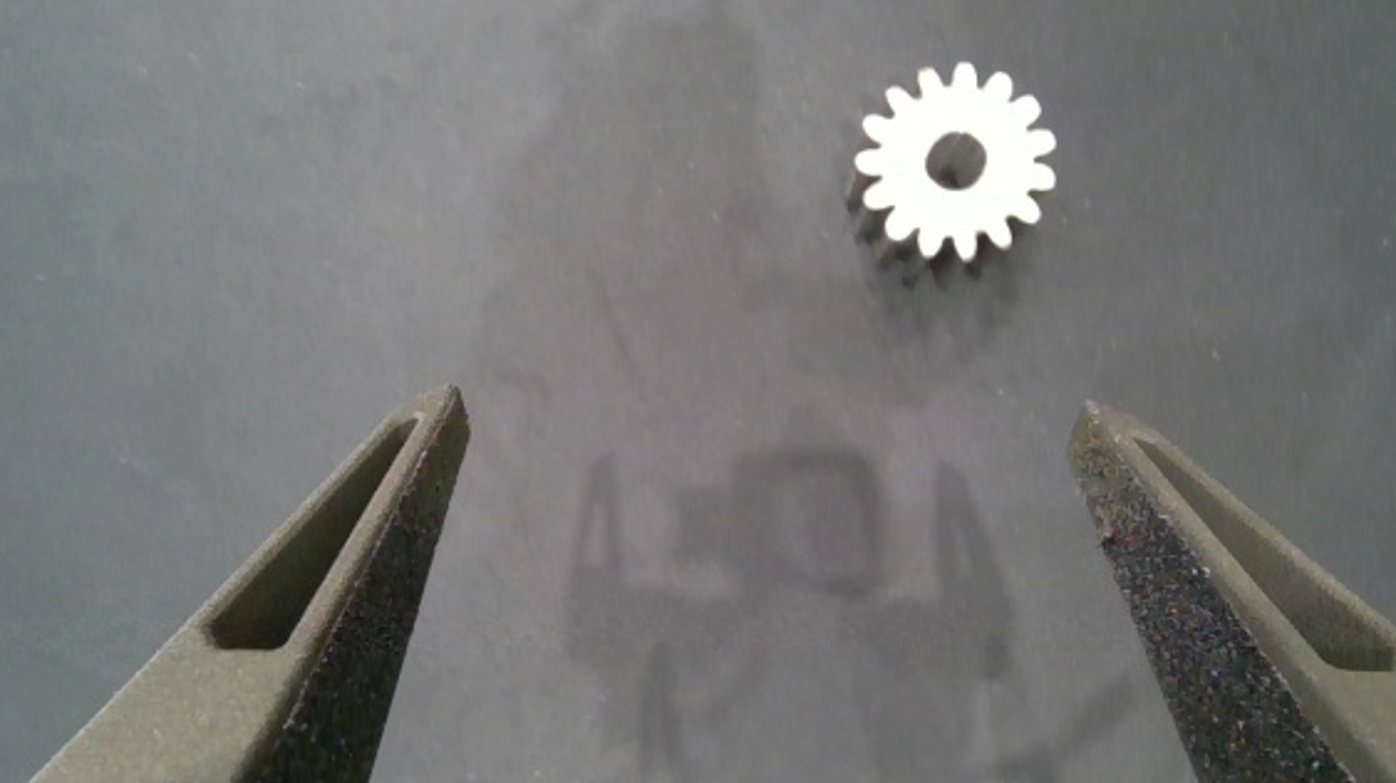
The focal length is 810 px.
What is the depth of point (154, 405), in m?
0.256
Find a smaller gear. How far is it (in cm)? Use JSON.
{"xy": [953, 172], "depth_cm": 22.8}
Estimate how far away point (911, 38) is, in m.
0.237
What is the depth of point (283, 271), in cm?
25.2
